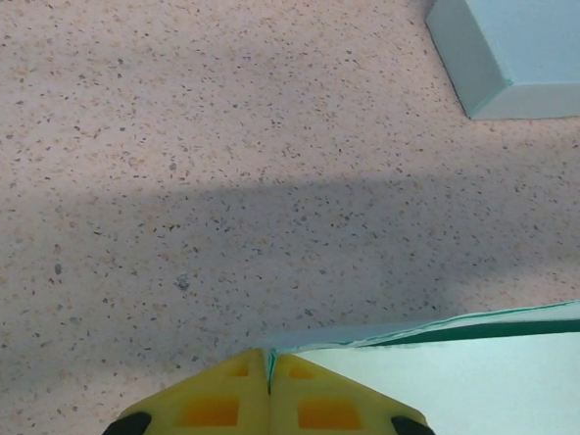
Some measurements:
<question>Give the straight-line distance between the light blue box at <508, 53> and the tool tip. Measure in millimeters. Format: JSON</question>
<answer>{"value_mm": 301}</answer>
